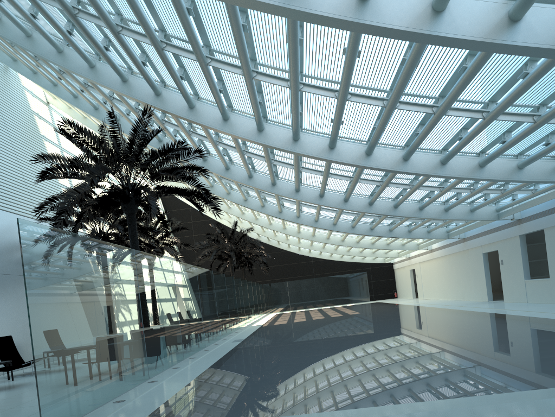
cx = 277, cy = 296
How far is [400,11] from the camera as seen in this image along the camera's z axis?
19.7 feet

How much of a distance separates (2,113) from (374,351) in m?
18.9

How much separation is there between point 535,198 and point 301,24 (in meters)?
12.5

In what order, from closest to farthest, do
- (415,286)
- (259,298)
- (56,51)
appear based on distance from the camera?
(56,51)
(259,298)
(415,286)

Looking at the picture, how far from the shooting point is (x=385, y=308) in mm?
28192

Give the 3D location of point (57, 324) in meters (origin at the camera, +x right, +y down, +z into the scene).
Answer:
(-2.91, 0.37, 6.25)

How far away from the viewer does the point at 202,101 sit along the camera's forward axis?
1243 cm

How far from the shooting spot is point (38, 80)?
739 inches

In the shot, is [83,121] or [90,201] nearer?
[90,201]

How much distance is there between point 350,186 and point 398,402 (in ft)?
37.5

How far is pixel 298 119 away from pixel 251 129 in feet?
6.22

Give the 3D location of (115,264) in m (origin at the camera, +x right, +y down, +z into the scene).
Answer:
(-2.91, -0.57, 8.48)

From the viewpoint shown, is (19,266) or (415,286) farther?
(415,286)

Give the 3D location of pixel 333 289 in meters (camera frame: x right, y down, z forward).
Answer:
(4.95, -0.66, 41.67)

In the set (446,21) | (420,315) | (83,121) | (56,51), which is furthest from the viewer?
(83,121)

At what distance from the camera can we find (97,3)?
854 centimetres

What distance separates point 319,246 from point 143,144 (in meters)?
25.1

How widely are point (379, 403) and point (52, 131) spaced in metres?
24.8

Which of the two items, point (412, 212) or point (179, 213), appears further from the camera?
point (179, 213)

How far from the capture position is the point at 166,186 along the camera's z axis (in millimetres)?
13802

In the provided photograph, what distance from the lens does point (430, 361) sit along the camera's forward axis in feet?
26.3

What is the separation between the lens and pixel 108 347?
25.5 feet

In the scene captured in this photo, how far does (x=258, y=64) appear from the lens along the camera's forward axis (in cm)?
936
